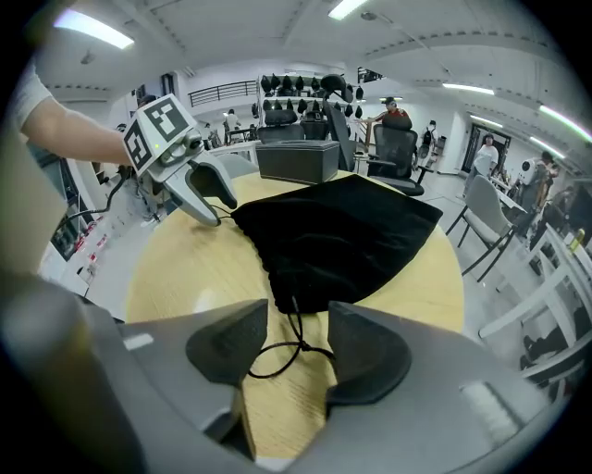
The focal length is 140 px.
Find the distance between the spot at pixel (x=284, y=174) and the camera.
Looks like 35 centimetres.

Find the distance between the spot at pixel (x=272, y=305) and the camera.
Looks like 12 centimetres.

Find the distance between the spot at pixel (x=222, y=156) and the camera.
Looks like 61 centimetres.

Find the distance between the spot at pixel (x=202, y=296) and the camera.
Looks like 13 centimetres.

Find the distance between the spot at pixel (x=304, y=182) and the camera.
Looks like 34 centimetres.

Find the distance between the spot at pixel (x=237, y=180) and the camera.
Looks like 41 centimetres.

